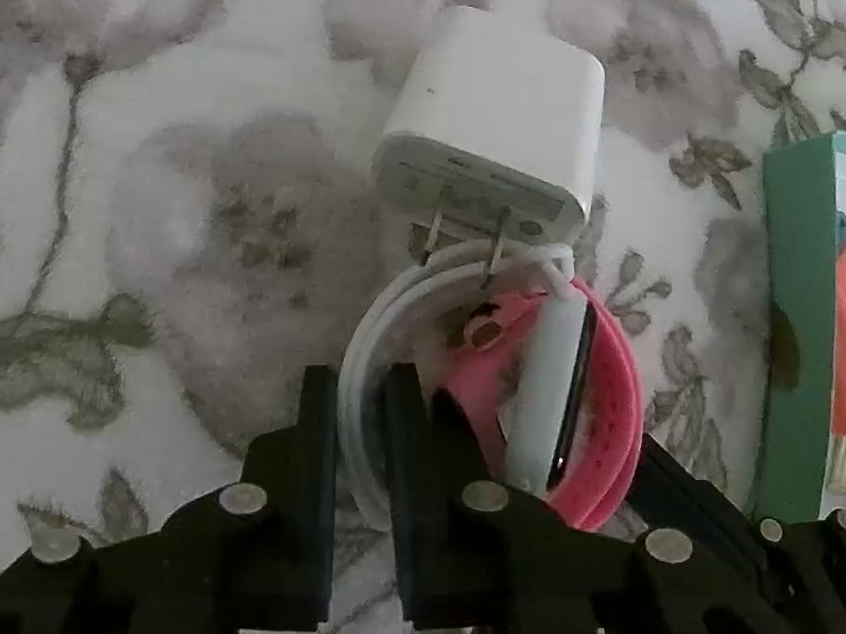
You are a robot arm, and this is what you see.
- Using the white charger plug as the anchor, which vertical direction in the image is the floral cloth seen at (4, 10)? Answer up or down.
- up
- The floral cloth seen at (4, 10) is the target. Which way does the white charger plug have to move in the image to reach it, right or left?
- left
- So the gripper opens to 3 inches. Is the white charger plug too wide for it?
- no
